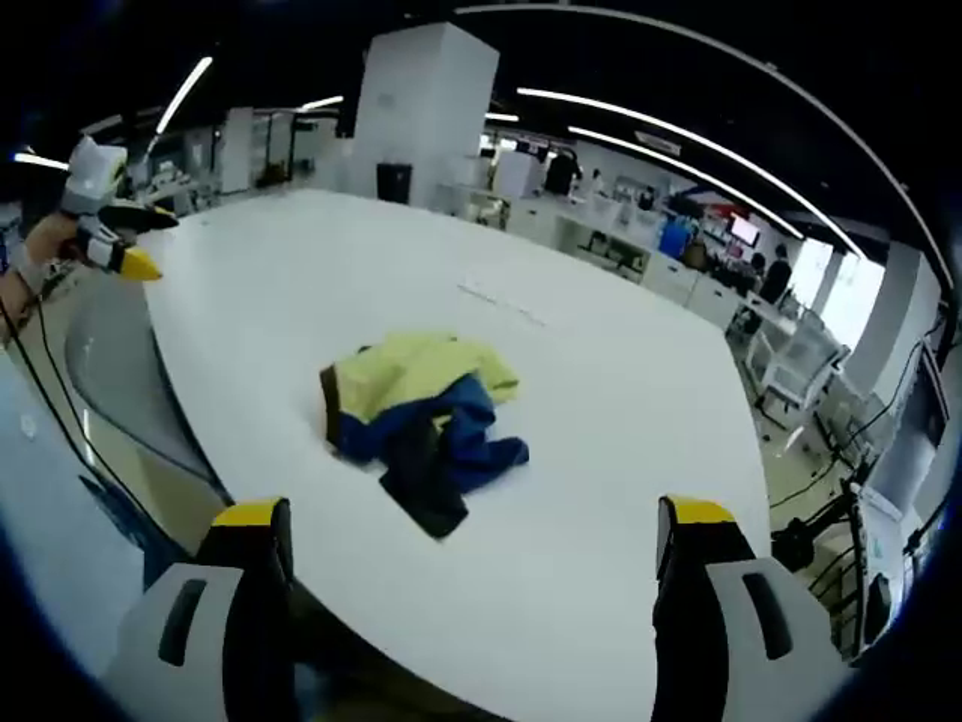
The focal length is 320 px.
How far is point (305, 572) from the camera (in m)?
0.200
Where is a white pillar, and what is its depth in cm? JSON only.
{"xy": [415, 91], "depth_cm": 217.8}
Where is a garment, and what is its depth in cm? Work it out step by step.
Pixel: (412, 399)
Endpoints: (367, 349), (491, 479)
Size in the image = √((491 - 367)² + (479 - 349)²) = 180 px
True size ≈ 20.0 cm
Distance = focal length · true size / size in the image = 320 · 20.0 / 180 = 35.6 cm
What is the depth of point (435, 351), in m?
0.383
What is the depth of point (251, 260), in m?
0.664
